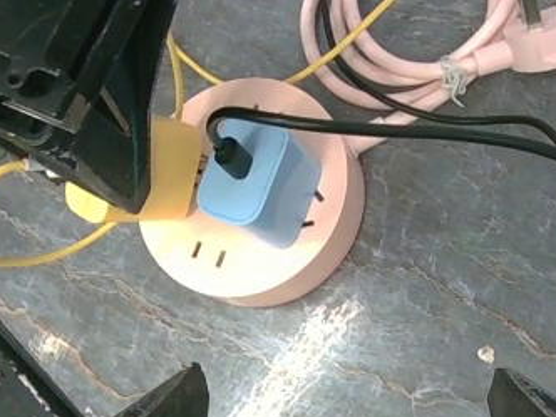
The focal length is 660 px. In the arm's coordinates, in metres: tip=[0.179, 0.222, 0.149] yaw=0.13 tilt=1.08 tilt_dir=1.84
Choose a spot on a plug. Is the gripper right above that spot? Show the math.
Plug: pixel (553, 39)
Where the gripper would land: (433, 404)
Error right in the picture: about 0.058 m
Error up in the picture: about 0.142 m
Picture right, in the arm's axes = (cos(yaw), sin(yaw)) = (cos(0.13), sin(0.13)) = (0.992, 0.130)
Picture up, in the arm's axes = (-sin(yaw), cos(yaw)) = (-0.130, 0.992)
Move = error right * picture right + error up * picture up = 0.058 * (0.992, 0.130) + 0.142 * (-0.130, 0.992) = (0.039, 0.148) m
New position = tip + move = (0.179, 0.222) + (0.039, 0.148) = (0.218, 0.370) m
Length of the move = sqrt(0.039^2 + 0.148^2) = 0.153 m
Lined up (within 0.02 m)? 0.153 >= 0.02, so no
